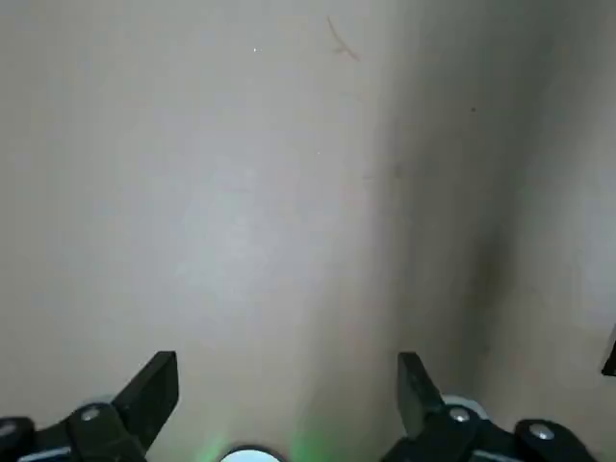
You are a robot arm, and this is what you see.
[request] camera to pixel x=225, y=79 distance pls
Use centimeters.
[reply] 54.9 cm
[request] Estimate how far from the lens pixel x=246, y=155 is. Use centimeters.
[reply] 57.4 cm
[request] Measure pixel x=135, y=206 to pixel x=334, y=192, straight line. Use centimeters.
[reply] 32.1 cm
